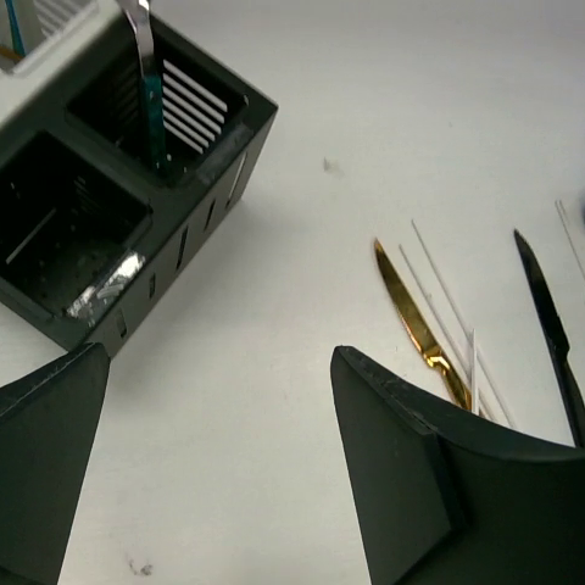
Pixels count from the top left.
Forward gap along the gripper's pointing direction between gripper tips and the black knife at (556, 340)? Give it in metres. About 0.159 metres along the axis.
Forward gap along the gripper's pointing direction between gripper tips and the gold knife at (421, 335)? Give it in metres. About 0.150 metres along the axis.
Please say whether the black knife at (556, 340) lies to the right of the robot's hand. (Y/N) Y
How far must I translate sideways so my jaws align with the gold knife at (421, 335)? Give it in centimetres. 16.0 centimetres to the right, approximately.
